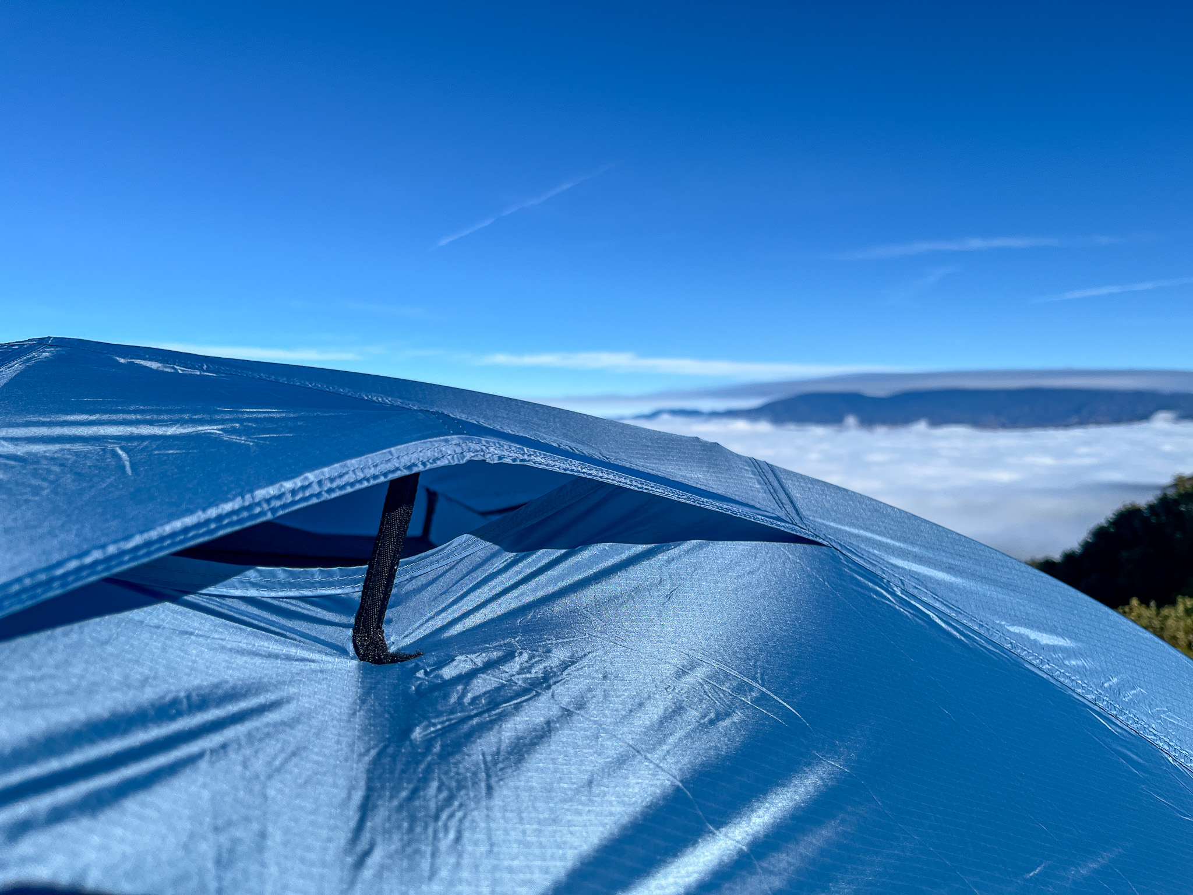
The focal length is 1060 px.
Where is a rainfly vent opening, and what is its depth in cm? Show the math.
Pixel: (363, 514)
Edge pixels: (177, 554), (570, 479)
Size in pixels = sqrt((570 - 177)^2 + (554 - 479)^2) = 400 px
Real size ≈ 27.0 cm
Depth = focal length * real size / size in pixels = 1060 * 27.0 / 400 = 71.5 cm
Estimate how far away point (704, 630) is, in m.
0.386
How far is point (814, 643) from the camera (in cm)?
37.0
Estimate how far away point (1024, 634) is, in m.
0.381
